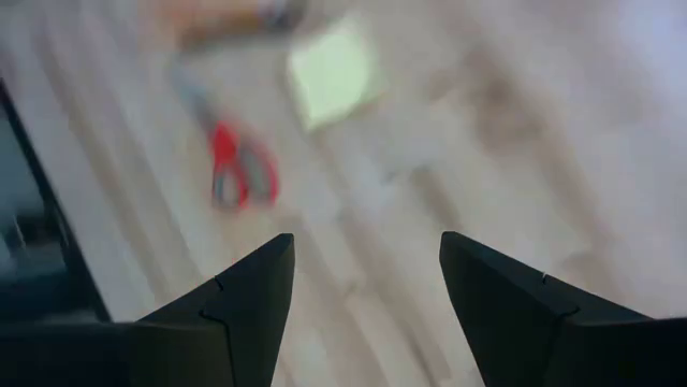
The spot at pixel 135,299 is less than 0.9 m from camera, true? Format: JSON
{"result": true}

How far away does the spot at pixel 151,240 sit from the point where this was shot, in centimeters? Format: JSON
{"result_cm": 39.1}

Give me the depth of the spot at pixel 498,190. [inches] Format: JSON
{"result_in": 11.8}

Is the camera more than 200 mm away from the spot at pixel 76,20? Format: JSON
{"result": true}

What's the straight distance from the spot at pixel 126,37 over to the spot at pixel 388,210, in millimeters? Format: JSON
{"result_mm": 347}

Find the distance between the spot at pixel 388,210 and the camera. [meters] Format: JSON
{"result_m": 0.324}

